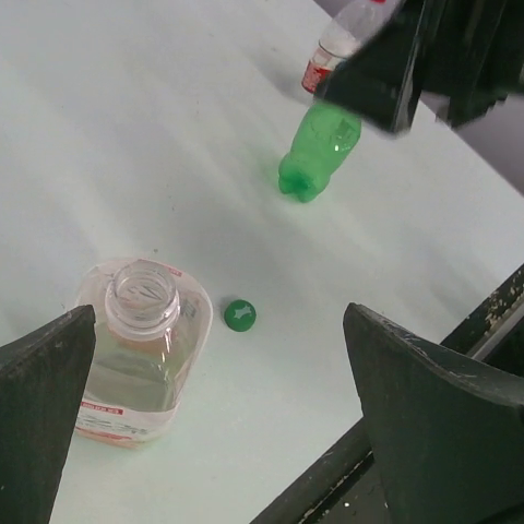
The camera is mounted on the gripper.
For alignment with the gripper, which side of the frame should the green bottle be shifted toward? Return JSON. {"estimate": "left"}
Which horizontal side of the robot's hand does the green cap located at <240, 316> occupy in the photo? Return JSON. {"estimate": "right"}
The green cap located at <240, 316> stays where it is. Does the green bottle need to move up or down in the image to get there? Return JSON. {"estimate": "down"}
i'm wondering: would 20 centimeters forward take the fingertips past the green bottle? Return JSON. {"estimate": false}
